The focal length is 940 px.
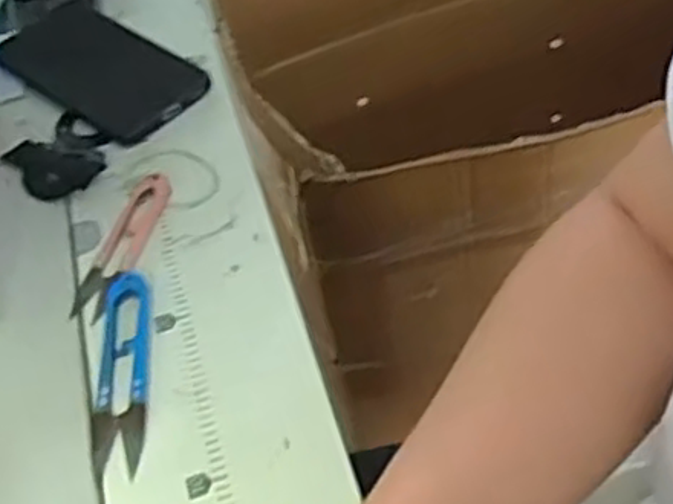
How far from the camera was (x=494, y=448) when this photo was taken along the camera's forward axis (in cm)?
32.5

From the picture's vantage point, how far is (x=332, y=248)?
0.786m

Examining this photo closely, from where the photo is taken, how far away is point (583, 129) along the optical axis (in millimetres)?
726

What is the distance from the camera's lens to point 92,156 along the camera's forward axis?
1.880ft

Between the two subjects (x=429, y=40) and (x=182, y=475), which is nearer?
(x=182, y=475)

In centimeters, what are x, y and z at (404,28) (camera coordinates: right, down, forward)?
(9.2, -30.4, 127.2)

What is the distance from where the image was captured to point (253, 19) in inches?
46.65

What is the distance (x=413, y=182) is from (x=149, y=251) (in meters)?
0.282

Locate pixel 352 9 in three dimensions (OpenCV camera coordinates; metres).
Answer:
(0.021, -0.317, 1.226)

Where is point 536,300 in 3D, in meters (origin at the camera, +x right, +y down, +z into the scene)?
(0.079, 0.019, 0.370)

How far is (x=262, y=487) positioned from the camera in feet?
1.398

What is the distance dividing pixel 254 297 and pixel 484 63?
3.059 feet

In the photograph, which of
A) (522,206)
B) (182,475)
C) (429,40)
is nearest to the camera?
(182,475)

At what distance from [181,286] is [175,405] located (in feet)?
0.255

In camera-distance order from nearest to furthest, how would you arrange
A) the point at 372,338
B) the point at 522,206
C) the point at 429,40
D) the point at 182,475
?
the point at 182,475, the point at 522,206, the point at 372,338, the point at 429,40

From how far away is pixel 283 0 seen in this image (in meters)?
1.176

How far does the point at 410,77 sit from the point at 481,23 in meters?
0.121

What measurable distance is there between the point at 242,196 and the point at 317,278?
296 millimetres

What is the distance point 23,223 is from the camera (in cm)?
54.3

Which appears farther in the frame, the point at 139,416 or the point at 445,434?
the point at 139,416

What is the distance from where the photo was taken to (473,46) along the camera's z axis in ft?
4.340

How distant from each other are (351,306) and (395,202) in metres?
0.131

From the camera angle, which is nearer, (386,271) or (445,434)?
(445,434)
